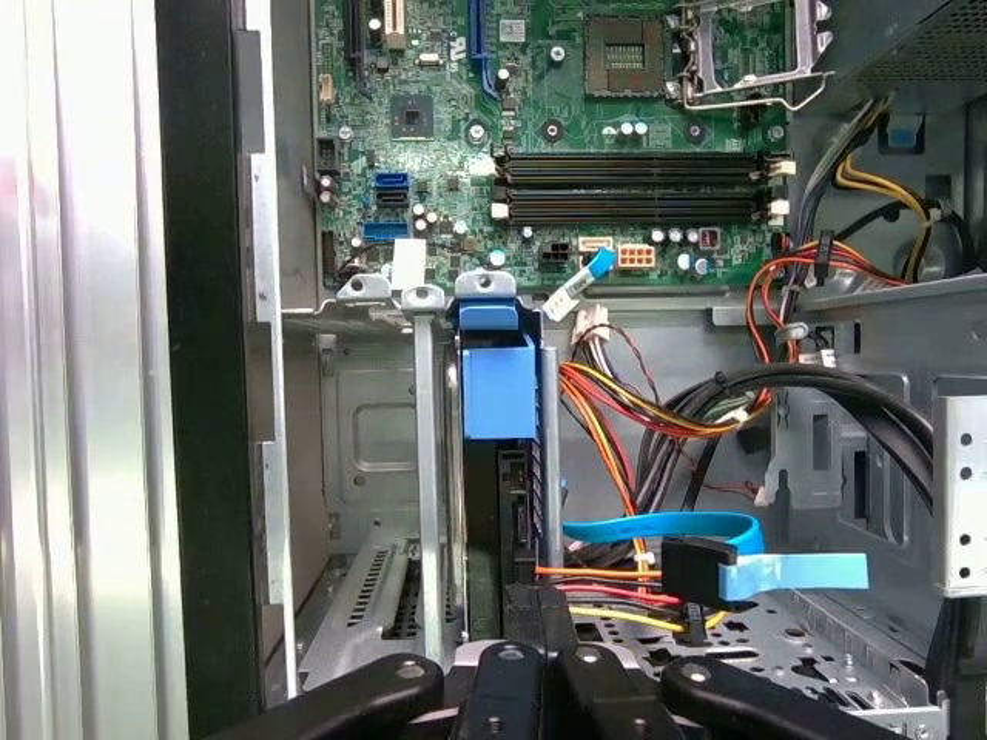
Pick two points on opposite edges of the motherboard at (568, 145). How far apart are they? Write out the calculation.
Actual size ≈ 24.5 cm
Edges: (318, 145), (785, 145)
Size in pixels = 785 - 318 = 467 px
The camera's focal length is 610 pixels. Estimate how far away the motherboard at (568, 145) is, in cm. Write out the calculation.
Depth = focal length × actual size / size in pixels = 610 × 24.5 / 467 = 32.0 cm
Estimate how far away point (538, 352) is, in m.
0.189
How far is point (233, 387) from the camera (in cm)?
15.8
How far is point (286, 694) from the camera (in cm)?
16.8
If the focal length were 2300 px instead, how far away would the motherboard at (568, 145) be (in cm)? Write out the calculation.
Depth = focal length × actual size / size in pixels = 2300 × 24.5 / 467 = 120.7 cm
